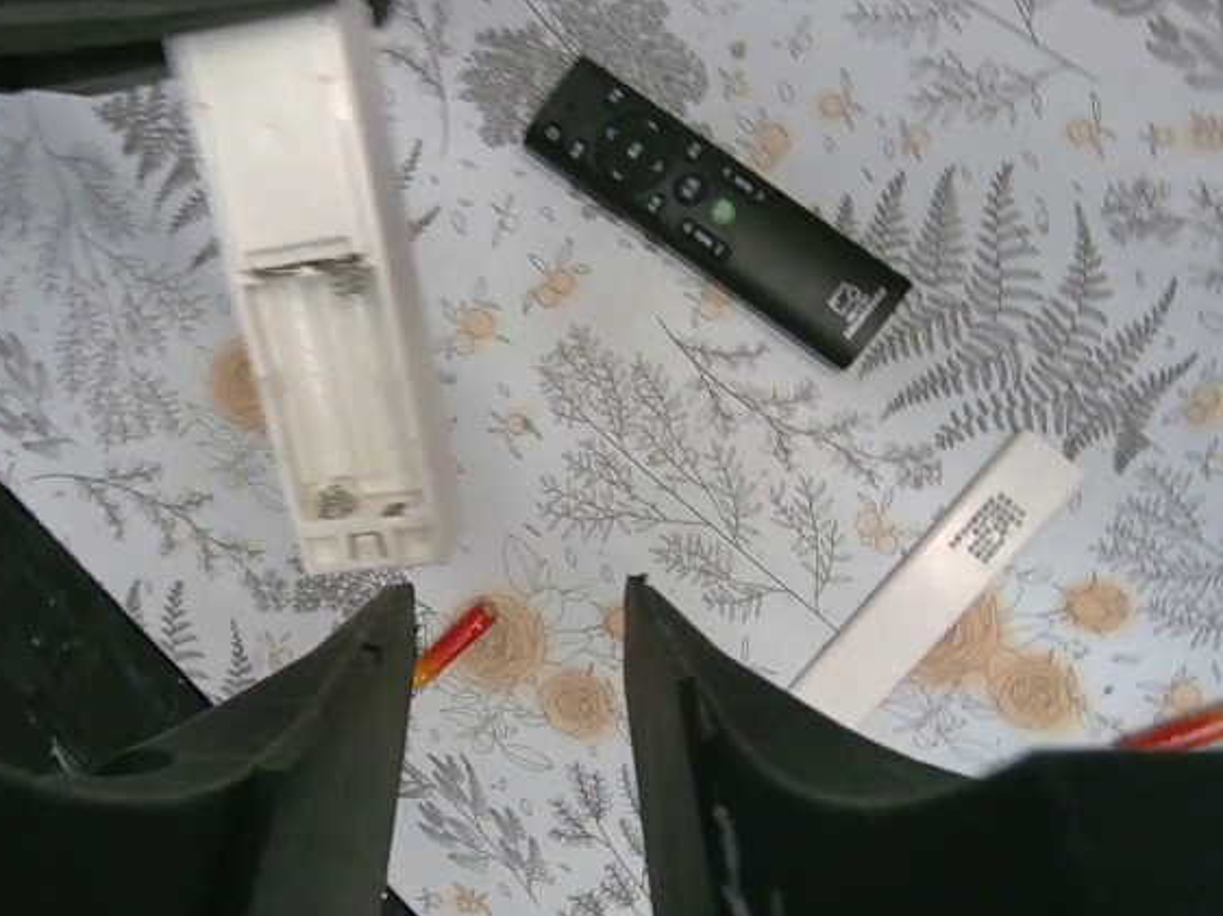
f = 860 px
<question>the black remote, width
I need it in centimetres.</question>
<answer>4</answer>
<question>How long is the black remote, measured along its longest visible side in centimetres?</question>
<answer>15</answer>
